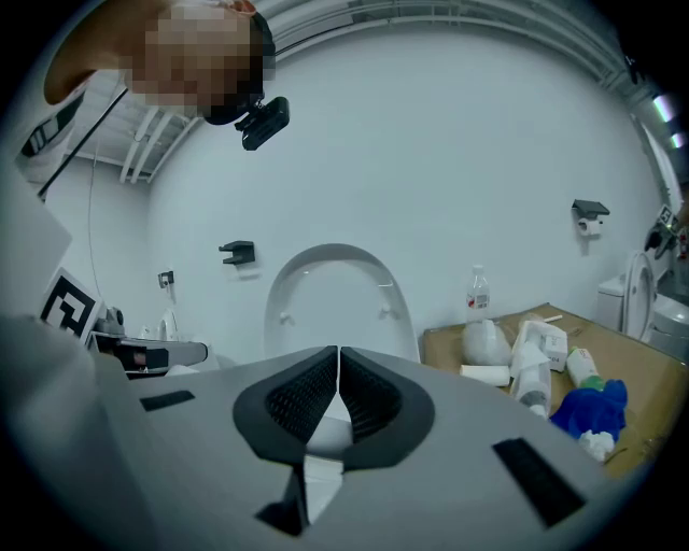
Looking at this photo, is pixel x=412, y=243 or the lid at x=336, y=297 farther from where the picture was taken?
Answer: pixel x=412, y=243
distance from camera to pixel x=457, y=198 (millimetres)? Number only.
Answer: 487
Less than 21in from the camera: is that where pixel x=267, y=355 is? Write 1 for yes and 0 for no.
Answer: 1
